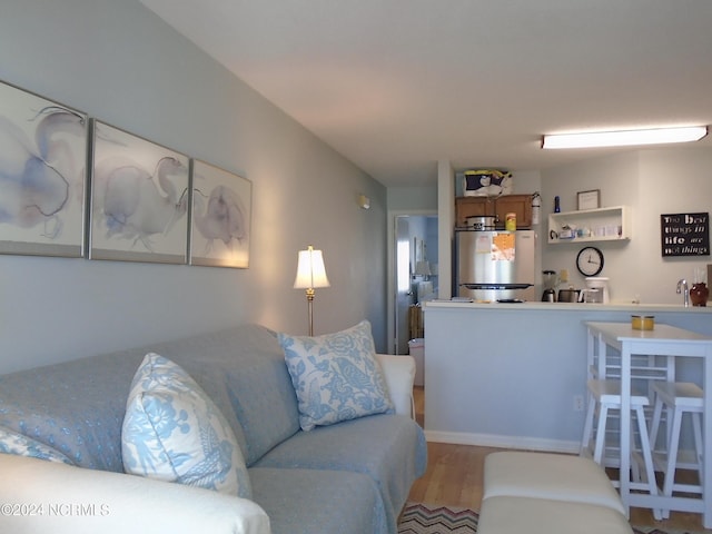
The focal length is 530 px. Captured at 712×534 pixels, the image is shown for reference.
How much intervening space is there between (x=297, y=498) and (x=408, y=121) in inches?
120

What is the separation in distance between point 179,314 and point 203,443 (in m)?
1.41

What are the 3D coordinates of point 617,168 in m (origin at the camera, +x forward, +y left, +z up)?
(5.23, -2.58, 0.97)

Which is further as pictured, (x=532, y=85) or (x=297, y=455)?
(x=532, y=85)

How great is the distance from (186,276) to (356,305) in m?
3.08

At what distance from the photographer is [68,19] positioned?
1911 mm

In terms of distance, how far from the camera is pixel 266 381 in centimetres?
230

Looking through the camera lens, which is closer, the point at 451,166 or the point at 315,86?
the point at 315,86

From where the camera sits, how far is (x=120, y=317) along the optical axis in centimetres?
217

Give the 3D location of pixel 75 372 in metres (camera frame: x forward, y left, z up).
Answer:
(1.65, 0.87, -0.33)

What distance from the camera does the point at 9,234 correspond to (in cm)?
167

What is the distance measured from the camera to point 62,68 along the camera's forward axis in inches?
74.4

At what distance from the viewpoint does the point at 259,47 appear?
2.72m

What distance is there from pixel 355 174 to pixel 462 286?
1656mm

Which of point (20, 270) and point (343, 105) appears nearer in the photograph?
point (20, 270)

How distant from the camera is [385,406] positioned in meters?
2.60

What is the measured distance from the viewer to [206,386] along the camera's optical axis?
1.92 metres

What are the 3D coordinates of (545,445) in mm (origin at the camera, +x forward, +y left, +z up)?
(3703, -1324, -1247)

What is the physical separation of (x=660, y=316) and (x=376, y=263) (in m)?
3.55

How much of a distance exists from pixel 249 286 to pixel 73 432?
6.39 ft

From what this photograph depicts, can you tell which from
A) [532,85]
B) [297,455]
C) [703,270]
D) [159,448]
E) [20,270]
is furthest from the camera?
[703,270]

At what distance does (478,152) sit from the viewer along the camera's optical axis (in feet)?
16.6

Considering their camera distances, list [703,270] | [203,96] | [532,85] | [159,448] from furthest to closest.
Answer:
1. [703,270]
2. [532,85]
3. [203,96]
4. [159,448]
